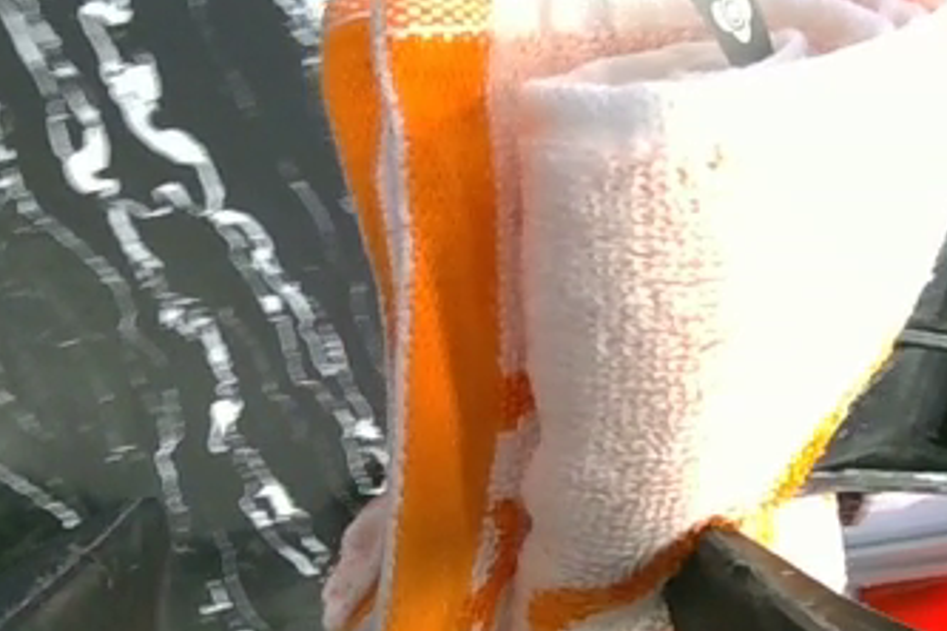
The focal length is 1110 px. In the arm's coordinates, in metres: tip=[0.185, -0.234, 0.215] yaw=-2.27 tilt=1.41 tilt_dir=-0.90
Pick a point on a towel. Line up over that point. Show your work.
Towel: at (649, 257)
Going straight down, the gripper lands at: (416, 526)
Error right in the image ≈ -0.027 m, ignoring height (the point only appears right of the landing spot because of the viewpoint)
Error up in the image ≈ 0.010 m
Image right, in the arm's axes = (cos(yaw), sin(yaw)) = (cos(-2.27), sin(-2.27)) = (-0.644, -0.765)
Image up, in the arm's axes = (-sin(yaw), cos(yaw)) = (0.765, -0.644)
Move = error right × image right + error up × image up = -0.027 × (-0.644, -0.765) + 0.010 × (0.765, -0.644) = (0.025, 0.014) m
New position = tip + move = (0.185, -0.234) + (0.025, 0.014) = (0.210, -0.220) m
Distance to move = √(0.025² + 0.014²) = 0.029 m
Lined up to begin with (within 0.02 m)? 0.029 ≥ 0.02, so no
